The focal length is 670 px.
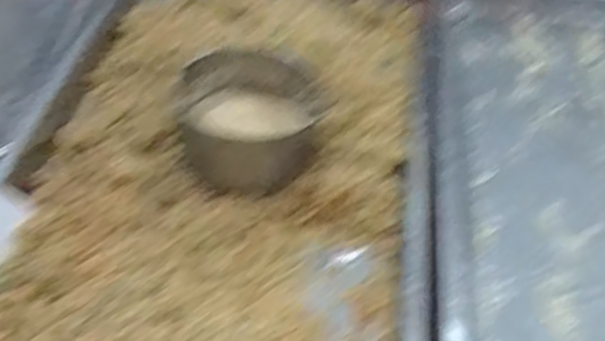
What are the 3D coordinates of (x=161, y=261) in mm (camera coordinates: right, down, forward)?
(-120, 79, 600)

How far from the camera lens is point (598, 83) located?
0.787m

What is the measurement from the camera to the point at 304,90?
2.414ft

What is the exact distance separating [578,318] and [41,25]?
0.718 metres

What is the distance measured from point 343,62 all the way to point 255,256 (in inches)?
11.81

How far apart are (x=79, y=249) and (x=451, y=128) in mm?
368

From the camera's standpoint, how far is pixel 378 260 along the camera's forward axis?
0.617m

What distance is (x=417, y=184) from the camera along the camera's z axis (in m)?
0.629

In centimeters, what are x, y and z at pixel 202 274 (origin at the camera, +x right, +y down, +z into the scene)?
(-8.5, 9.1, 60.1)

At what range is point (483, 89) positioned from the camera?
0.766 metres

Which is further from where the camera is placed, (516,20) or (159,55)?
(516,20)

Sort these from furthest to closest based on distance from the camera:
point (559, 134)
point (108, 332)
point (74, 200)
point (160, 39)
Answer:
point (160, 39) > point (559, 134) > point (74, 200) > point (108, 332)

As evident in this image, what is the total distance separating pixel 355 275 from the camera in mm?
608

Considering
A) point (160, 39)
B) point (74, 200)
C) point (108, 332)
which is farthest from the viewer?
point (160, 39)

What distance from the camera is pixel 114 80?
758mm

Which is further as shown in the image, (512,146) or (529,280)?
(512,146)

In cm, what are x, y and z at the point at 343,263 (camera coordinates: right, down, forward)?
(3.8, 8.5, 62.1)

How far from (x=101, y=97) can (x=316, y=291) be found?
1.079 ft

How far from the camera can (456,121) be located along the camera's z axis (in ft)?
2.320

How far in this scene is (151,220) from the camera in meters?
0.628

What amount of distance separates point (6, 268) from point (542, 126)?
1.800ft

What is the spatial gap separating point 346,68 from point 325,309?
322 millimetres

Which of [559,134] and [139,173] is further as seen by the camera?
[559,134]
